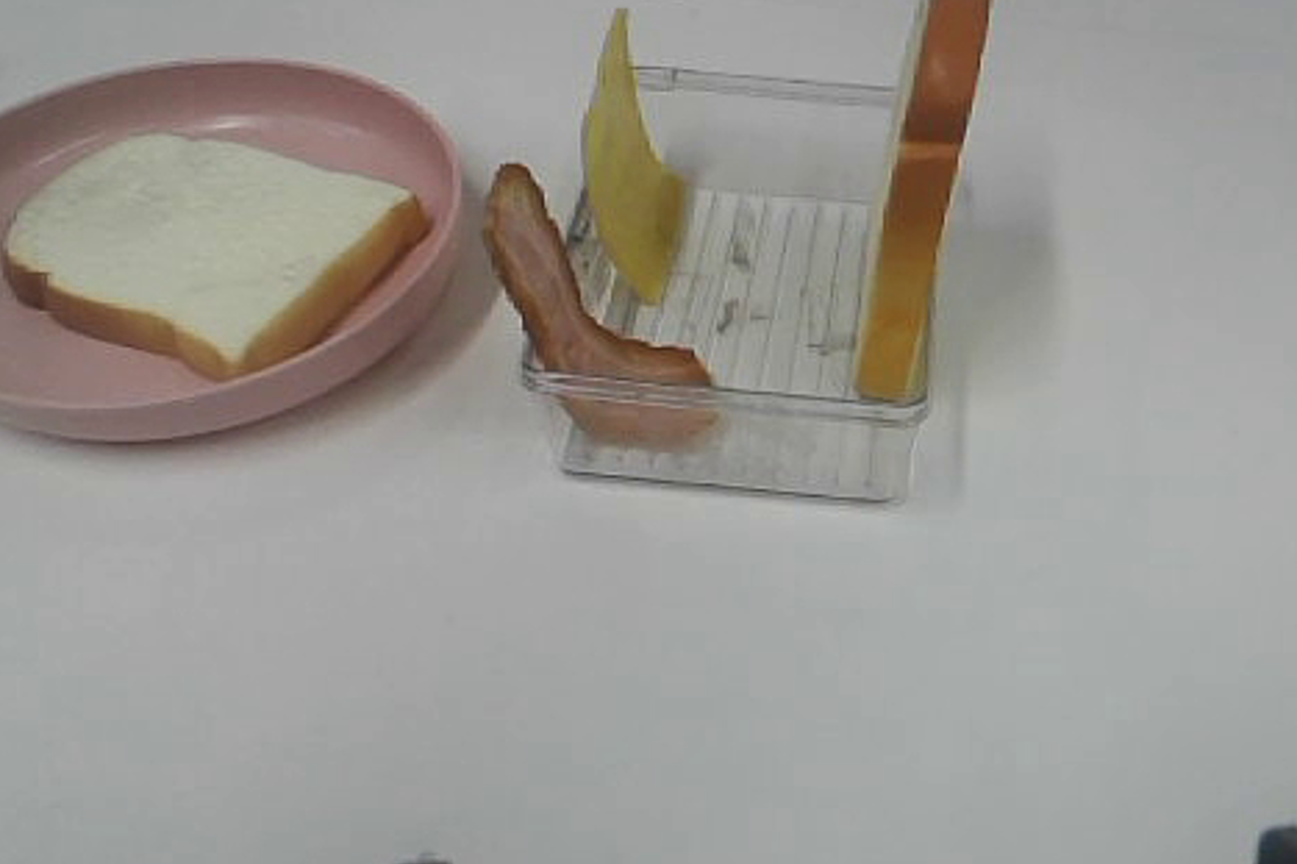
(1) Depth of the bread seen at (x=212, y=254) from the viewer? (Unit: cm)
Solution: 49.7cm
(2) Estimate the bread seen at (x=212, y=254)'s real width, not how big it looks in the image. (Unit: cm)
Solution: 12.8cm
